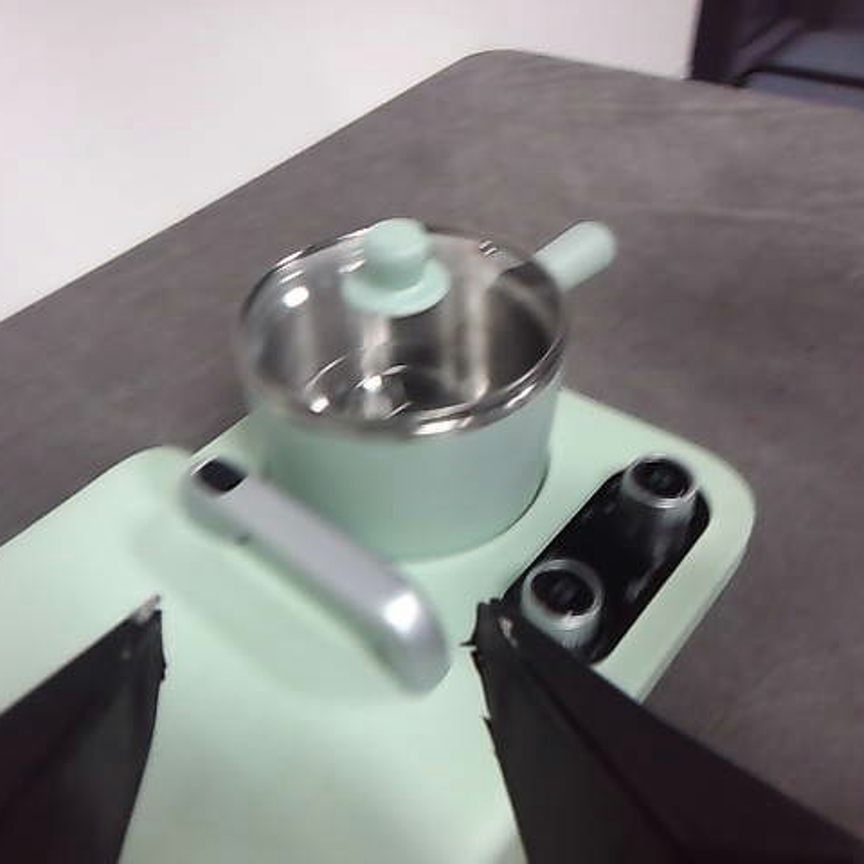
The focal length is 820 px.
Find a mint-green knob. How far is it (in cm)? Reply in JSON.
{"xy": [400, 279], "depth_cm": 36.7}
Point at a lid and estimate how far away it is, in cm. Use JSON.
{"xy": [411, 355], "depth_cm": 44.9}
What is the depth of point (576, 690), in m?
0.09
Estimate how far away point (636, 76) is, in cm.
91.1
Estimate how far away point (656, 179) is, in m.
0.74
